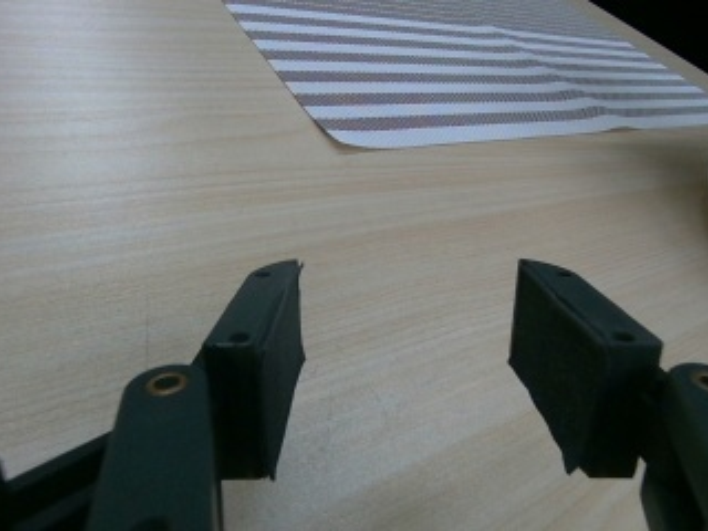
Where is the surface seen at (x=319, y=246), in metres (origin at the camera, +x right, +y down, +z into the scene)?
(-0.012, -0.007, 0.173)

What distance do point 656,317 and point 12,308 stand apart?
0.747 ft

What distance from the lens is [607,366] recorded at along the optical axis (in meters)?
0.068

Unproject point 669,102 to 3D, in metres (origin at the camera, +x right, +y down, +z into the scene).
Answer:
(0.271, -0.140, 0.400)

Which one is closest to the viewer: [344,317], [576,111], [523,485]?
[523,485]

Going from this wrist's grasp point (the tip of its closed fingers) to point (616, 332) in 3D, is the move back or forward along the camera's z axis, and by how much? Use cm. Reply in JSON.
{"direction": "back", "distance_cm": 4.2}

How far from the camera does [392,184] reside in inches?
8.32

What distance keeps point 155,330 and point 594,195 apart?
0.742ft

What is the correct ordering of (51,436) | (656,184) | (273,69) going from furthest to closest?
(656,184) > (273,69) > (51,436)

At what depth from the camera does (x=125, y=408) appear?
62mm

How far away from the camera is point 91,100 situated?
19.5 cm

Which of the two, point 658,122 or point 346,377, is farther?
point 658,122

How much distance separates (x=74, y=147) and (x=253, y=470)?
151 mm

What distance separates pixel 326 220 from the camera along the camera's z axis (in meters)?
0.184

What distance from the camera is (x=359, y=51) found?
29.7 centimetres

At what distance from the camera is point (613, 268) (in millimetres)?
213

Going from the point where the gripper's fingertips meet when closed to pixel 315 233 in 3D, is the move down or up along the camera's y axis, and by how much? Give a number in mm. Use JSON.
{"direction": "up", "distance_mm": 19}

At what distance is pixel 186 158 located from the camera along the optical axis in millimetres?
187

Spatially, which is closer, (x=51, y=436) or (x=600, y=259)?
(x=51, y=436)

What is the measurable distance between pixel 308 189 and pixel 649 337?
0.145 m

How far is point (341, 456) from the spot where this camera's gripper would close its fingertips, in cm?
4.6

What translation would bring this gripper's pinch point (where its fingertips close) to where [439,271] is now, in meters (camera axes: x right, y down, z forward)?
(0.018, -0.005, 0.068)

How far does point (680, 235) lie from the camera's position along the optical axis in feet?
0.821

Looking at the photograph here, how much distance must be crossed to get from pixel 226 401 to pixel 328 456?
60mm

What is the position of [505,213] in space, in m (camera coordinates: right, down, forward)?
(0.070, -0.024, 0.220)

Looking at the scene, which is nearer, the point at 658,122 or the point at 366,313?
the point at 366,313
